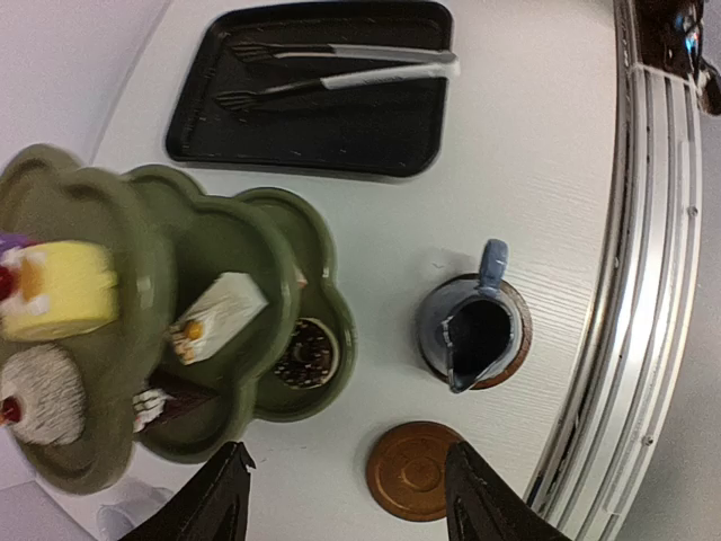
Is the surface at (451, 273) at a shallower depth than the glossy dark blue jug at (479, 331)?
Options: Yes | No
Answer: No
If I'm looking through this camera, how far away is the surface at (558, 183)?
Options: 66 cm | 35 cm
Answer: 35 cm
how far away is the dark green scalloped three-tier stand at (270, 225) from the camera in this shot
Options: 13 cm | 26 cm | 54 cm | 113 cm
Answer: 26 cm
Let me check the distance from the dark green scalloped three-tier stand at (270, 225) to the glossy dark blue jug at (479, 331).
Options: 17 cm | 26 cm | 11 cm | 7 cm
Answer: 17 cm
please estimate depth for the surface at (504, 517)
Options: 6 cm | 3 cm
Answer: 6 cm
